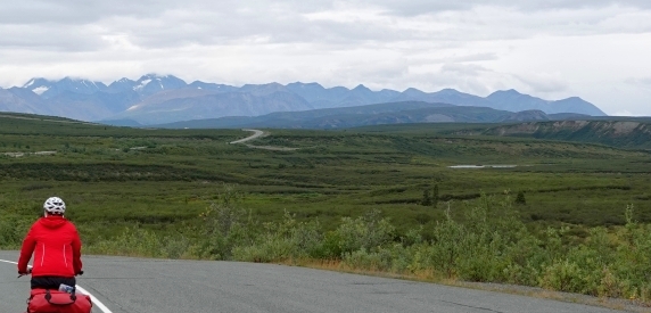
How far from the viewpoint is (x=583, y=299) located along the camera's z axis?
1450cm

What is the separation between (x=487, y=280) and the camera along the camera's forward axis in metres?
18.4

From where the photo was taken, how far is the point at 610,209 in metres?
63.2

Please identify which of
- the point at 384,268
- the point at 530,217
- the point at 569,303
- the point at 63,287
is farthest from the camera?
the point at 530,217

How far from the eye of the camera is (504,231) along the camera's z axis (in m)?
26.8

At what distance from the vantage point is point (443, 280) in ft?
59.4

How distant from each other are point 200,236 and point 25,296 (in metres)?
28.1

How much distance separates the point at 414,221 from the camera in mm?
54779

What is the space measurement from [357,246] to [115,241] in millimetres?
15677

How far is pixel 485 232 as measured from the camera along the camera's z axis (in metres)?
24.1

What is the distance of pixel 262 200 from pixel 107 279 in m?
61.5

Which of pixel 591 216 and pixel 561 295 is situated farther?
pixel 591 216

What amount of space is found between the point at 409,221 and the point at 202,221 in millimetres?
13326

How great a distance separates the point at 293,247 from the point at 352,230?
2058 mm

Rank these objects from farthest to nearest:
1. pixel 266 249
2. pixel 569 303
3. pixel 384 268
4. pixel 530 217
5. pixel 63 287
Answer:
pixel 530 217 > pixel 266 249 > pixel 384 268 > pixel 569 303 > pixel 63 287

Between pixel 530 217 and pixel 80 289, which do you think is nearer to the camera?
pixel 80 289

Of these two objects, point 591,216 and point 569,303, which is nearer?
point 569,303

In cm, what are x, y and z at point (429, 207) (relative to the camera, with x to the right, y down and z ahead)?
(785, 387, 6674)

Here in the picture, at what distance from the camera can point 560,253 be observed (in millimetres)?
21684

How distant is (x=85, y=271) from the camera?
794 inches

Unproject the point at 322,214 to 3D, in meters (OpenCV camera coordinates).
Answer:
(-0.23, 4.13, 62.26)

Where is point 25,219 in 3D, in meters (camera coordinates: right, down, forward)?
(-17.64, 3.69, 50.31)

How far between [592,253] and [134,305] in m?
9.93
